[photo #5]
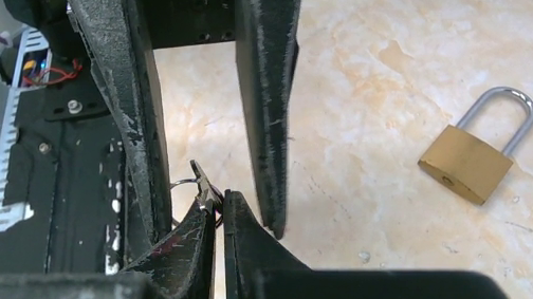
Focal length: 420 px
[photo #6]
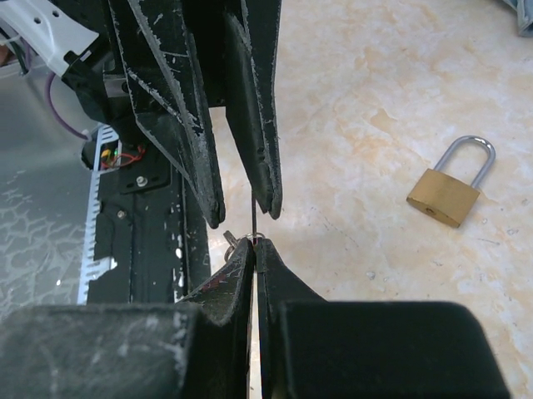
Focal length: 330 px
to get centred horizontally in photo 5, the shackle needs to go left.
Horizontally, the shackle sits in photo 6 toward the right.
